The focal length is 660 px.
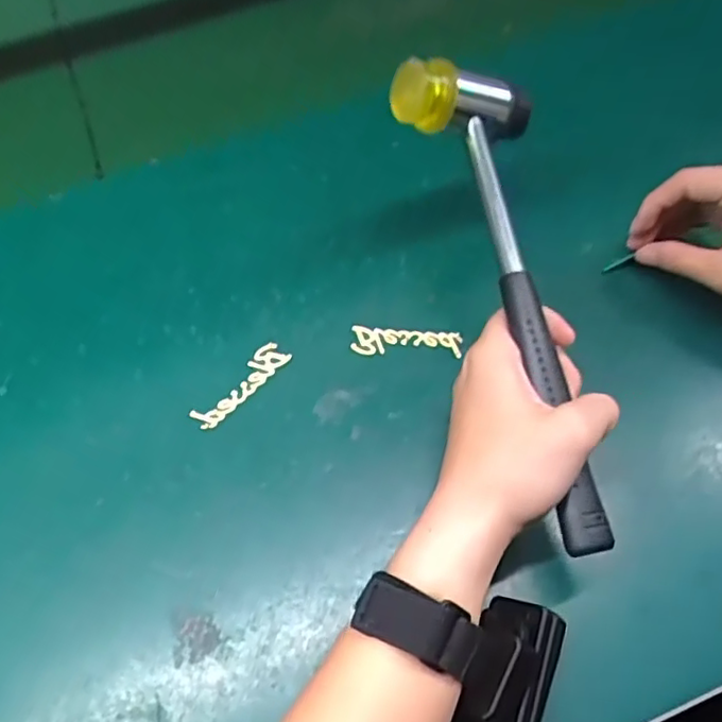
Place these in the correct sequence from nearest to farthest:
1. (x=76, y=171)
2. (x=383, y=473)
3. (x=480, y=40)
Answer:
(x=383, y=473), (x=76, y=171), (x=480, y=40)

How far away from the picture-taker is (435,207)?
45.4 centimetres

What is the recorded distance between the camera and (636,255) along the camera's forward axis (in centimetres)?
40.8

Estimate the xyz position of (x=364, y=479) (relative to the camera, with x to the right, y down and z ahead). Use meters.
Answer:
(0.002, 0.065, 0.362)

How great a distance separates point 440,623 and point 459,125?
10.05 inches

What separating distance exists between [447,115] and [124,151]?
0.289m

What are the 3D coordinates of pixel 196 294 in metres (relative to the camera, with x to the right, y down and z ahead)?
(-0.106, -0.043, 0.422)

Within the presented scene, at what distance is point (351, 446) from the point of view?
370 mm

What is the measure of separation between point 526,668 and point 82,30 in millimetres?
643

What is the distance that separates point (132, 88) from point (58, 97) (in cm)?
6.1

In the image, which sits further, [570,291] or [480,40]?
[480,40]

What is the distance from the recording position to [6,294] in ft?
1.409

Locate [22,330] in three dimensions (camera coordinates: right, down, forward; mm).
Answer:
(-212, -19, 411)

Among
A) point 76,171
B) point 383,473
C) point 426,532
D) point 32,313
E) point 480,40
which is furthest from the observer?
point 480,40

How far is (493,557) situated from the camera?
271 mm

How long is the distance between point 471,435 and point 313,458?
11.4 centimetres

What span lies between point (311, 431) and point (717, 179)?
0.855 ft

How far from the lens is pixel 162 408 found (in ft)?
1.256

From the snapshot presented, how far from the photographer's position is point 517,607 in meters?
0.298

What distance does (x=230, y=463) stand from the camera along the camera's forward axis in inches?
14.61

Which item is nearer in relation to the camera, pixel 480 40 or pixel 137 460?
pixel 137 460

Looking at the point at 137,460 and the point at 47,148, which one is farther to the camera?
the point at 47,148

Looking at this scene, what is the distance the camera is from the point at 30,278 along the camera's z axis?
1.421 feet
